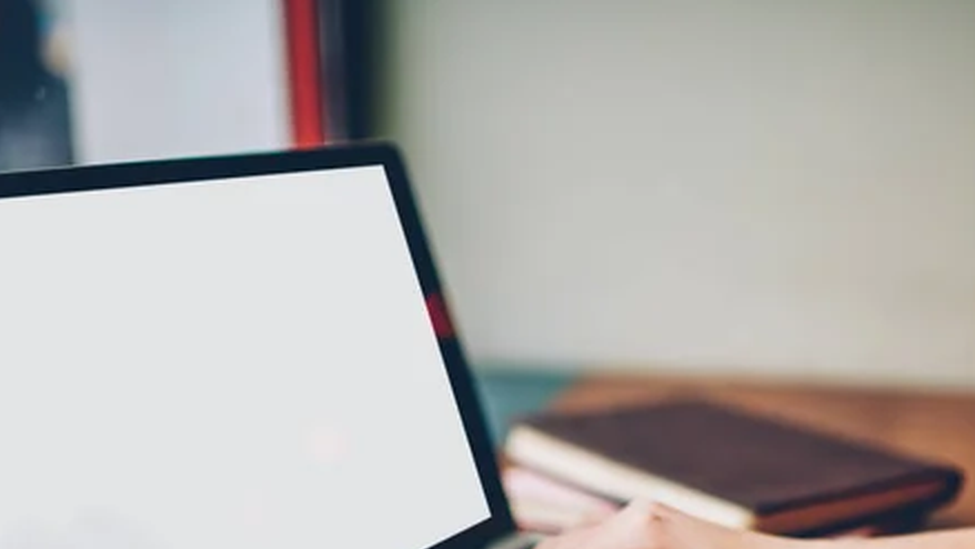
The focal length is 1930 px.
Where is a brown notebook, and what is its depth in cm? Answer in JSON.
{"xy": [731, 467], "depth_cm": 96.6}
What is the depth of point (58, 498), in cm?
67.4
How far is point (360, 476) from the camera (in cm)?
78.0
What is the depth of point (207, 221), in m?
0.75
